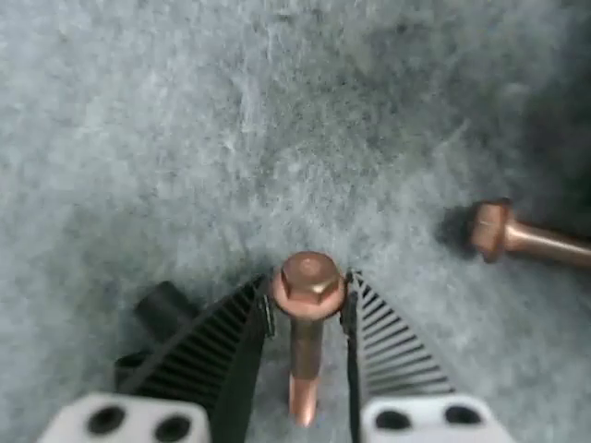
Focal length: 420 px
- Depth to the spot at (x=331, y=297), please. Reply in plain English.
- Its depth is about 4.6in.
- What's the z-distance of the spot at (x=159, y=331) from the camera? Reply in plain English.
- It's 6.3in away.
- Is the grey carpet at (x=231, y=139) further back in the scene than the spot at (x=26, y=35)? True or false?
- False
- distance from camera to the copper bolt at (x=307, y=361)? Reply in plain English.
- The camera is 5.1in from the copper bolt at (x=307, y=361).
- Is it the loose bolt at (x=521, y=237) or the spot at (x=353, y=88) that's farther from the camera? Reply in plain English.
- I think the spot at (x=353, y=88).
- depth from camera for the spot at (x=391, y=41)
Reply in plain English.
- Approximately 6.2in.
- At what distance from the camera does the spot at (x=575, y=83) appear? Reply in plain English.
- That's 5.5in.
